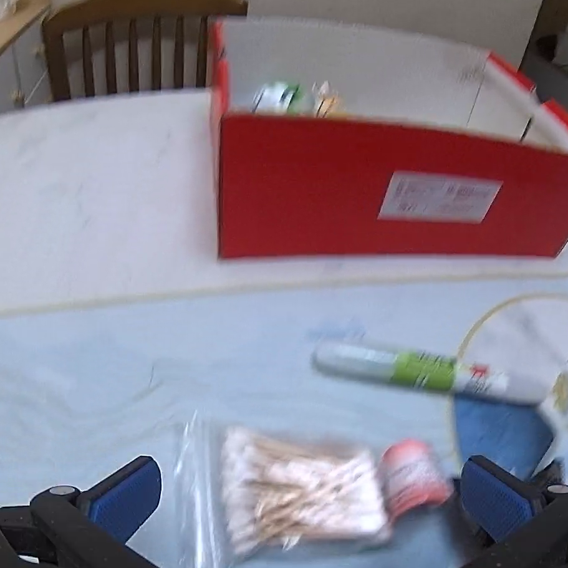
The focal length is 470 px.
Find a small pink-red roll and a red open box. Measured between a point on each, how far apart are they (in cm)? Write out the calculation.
Small pink-red roll: at (409, 478), depth ≈ 18.7 cm
Red open box: at (397, 208), depth ≈ 28.8 cm
Difference in the image plane ≈ 14.5 cm
Depth difference = 28.8 − 18.7 = 10.1 cm
Distance = √(difference in the image plane² + depth difference²) = √(14.5² + 10.1²) = 17.7 cm
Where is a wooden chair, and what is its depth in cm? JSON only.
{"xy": [146, 3], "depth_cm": 75.8}
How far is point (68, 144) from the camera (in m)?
0.38
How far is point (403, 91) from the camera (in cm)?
42.1
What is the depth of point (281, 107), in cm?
34.7
